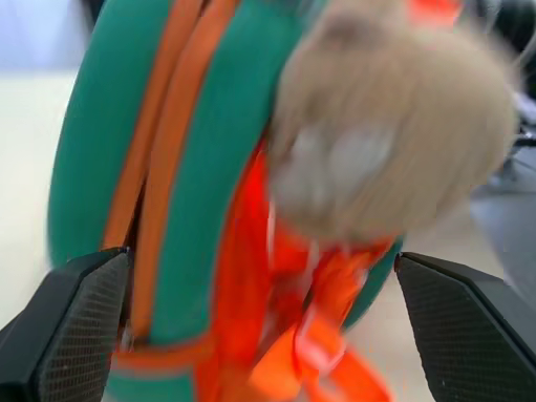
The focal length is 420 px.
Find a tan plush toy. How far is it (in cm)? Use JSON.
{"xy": [394, 120], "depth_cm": 11.2}
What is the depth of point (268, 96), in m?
0.125
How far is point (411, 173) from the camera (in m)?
0.117
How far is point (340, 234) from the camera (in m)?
0.131
